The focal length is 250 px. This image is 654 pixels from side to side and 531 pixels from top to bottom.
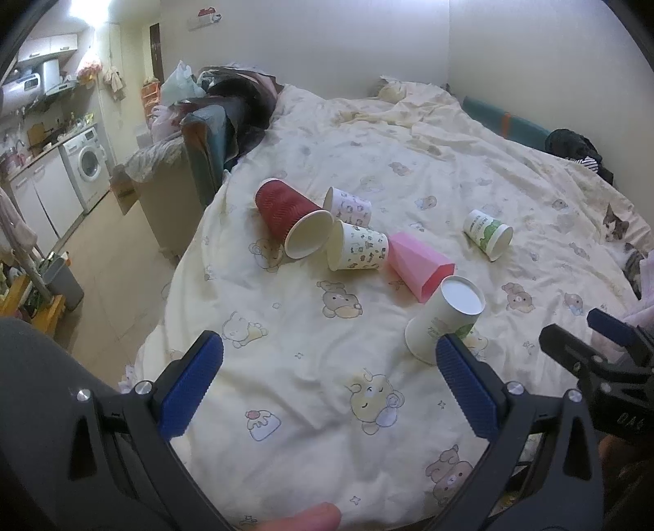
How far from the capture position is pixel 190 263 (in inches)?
13.42

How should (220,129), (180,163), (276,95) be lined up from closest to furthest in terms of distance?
1. (220,129)
2. (180,163)
3. (276,95)

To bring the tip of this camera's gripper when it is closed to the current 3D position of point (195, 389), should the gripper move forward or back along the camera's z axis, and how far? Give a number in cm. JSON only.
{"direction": "back", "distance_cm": 5.3}

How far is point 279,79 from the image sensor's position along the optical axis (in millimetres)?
1323

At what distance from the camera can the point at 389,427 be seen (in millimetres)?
192

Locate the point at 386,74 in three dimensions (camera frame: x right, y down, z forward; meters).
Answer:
(0.403, -1.319, 1.371)

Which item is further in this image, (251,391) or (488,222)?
(488,222)

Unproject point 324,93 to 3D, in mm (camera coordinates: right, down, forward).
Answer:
(-29, -1150, 1443)

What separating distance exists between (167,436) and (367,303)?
0.935 feet

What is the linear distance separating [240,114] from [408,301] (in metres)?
0.821

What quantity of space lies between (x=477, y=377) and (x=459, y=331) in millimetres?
164

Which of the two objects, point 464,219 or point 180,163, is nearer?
point 464,219

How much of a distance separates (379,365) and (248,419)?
0.450ft

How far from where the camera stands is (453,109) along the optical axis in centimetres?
105.8

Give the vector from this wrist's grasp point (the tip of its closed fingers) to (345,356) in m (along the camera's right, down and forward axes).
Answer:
(0.018, 0.062, 0.113)

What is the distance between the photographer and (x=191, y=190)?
746 mm

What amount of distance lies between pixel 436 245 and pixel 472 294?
0.194 metres

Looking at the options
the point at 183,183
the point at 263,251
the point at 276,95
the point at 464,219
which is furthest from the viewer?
the point at 276,95

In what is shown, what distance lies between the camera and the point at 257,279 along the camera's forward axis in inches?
13.33

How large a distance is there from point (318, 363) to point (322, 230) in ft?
0.672

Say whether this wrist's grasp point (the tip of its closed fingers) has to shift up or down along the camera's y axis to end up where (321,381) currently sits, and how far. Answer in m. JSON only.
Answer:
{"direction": "down", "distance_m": 0.075}

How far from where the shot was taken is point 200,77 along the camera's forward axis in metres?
0.965

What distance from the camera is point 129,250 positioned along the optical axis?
1202 mm

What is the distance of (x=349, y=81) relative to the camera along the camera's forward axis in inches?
55.21

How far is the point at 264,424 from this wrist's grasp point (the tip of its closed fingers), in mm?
118

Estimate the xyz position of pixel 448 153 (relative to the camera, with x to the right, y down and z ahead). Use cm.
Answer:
(40.2, -36.4, 71.9)

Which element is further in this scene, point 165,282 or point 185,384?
point 165,282
